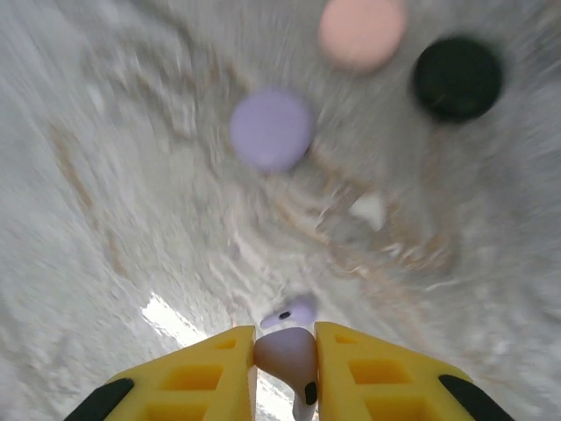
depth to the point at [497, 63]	18.1 cm
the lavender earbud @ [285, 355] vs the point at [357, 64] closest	the lavender earbud @ [285, 355]
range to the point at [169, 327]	22.0 cm
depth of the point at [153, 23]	23.5 cm
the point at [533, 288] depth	18.9 cm
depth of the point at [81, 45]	24.3 cm
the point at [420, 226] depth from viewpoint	20.0 cm
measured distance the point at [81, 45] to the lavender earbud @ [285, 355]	26.6 cm
